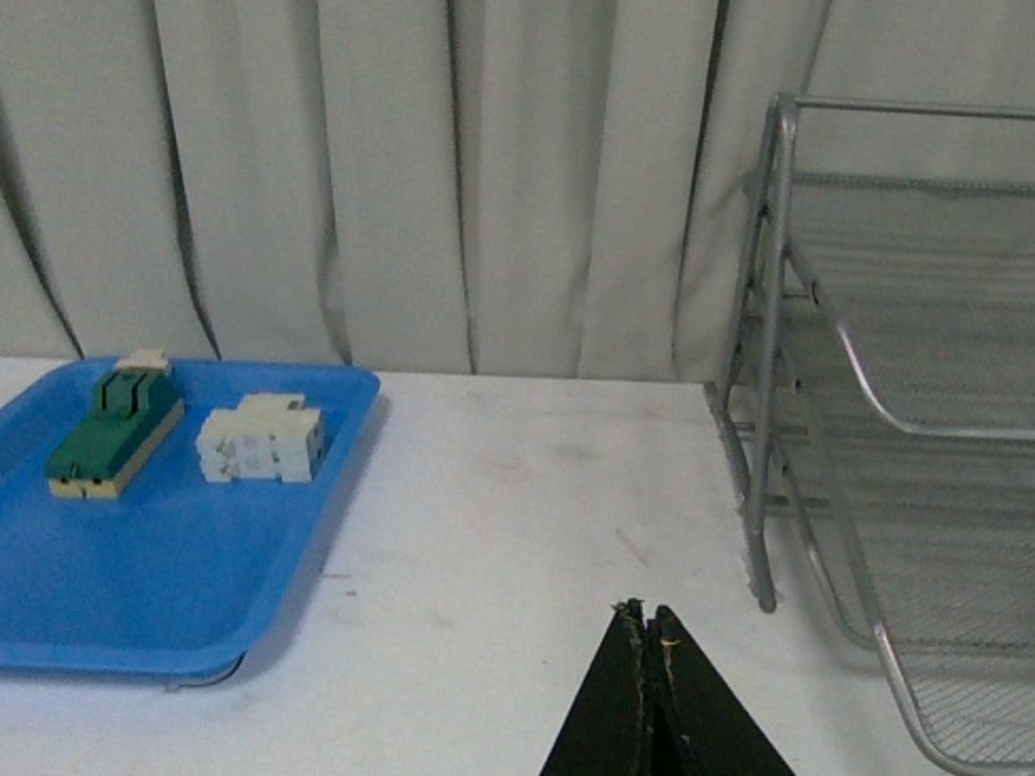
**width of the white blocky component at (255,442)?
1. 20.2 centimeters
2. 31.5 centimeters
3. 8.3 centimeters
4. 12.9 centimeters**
3. 8.3 centimeters

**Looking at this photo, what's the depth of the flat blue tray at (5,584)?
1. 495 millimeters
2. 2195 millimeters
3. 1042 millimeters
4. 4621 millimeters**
1. 495 millimeters

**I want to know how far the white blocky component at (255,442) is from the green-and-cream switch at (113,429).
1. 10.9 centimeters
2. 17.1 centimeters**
1. 10.9 centimeters

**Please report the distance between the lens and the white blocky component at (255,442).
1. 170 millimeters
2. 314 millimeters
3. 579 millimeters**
3. 579 millimeters

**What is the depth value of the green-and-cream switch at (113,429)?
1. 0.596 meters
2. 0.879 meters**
1. 0.596 meters

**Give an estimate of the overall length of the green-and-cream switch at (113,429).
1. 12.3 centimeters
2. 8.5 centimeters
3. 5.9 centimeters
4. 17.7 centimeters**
1. 12.3 centimeters

